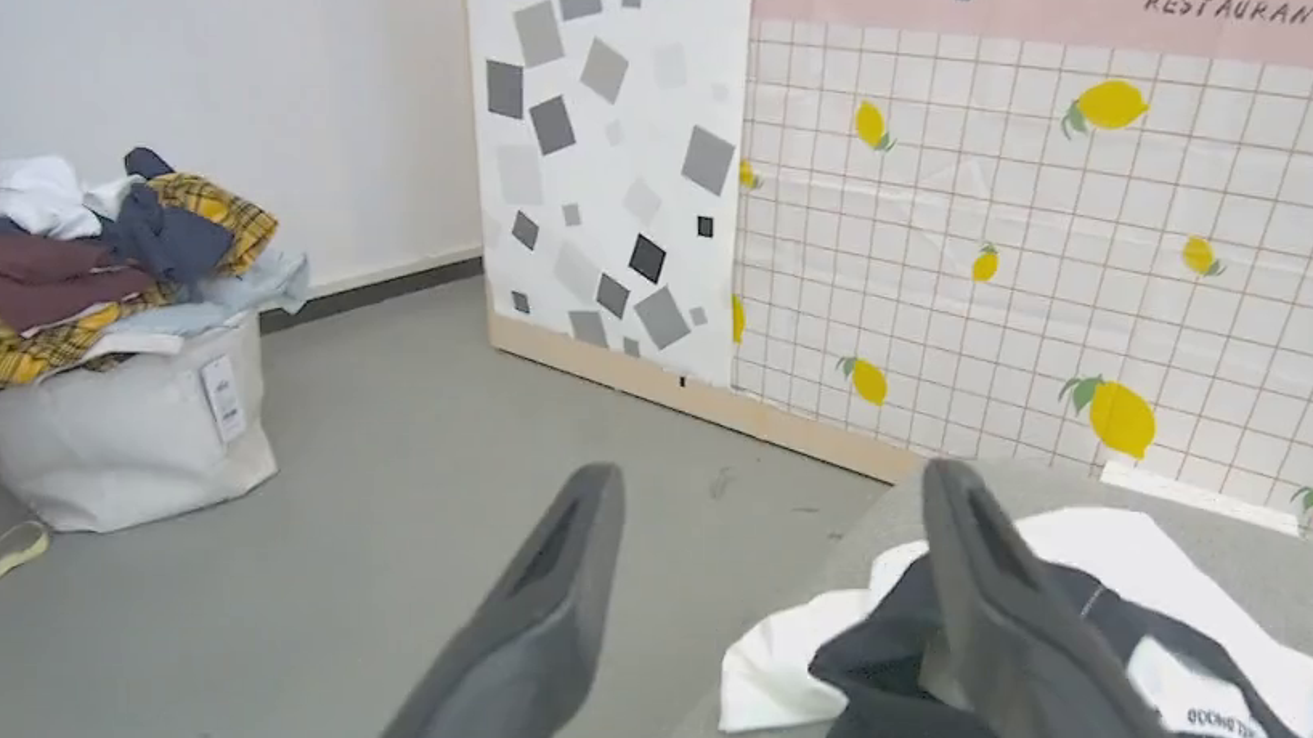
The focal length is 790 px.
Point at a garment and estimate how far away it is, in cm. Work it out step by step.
Position in the image: (40, 278)
Opposite edges: (17, 331), (34, 236)
Size in pixels = √((34 − 17)² + (331 − 236)²) = 97 px
Real size ≈ 10.9 cm
Distance from the camera = focal length × real size / size in pixels = 790 × 10.9 / 97 = 88.8 cm
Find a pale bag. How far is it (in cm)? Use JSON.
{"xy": [126, 446], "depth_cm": 98.2}
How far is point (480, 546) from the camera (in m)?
1.049
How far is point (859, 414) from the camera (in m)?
1.186
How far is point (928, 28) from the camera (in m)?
0.932
